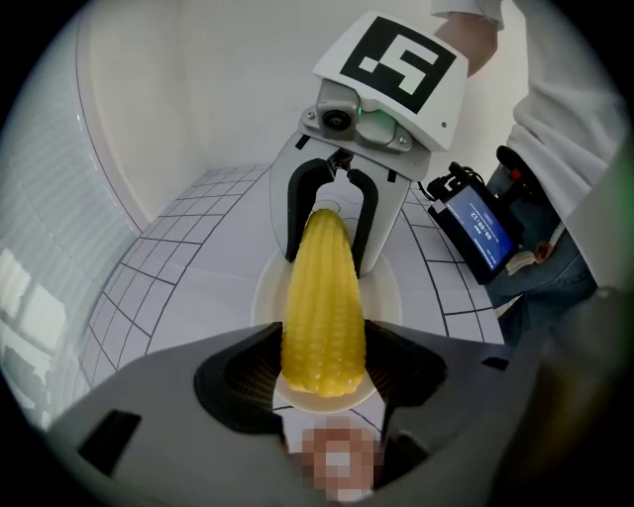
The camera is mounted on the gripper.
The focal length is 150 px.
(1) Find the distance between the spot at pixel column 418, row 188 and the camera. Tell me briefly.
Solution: About 28.0 centimetres.
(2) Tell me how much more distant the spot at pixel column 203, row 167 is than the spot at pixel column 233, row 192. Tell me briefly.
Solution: The gap is 8.6 centimetres.
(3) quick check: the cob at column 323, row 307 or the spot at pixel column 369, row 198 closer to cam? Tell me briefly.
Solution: I'd say the cob at column 323, row 307.
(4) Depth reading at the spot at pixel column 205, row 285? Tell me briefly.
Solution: The depth is 14.2 centimetres.
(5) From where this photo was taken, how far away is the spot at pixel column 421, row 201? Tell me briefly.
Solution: Close to 24.5 centimetres.
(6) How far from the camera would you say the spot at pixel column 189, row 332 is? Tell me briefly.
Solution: About 10.8 centimetres.
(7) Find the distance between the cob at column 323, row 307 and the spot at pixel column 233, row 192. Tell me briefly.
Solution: Roughly 31.1 centimetres.
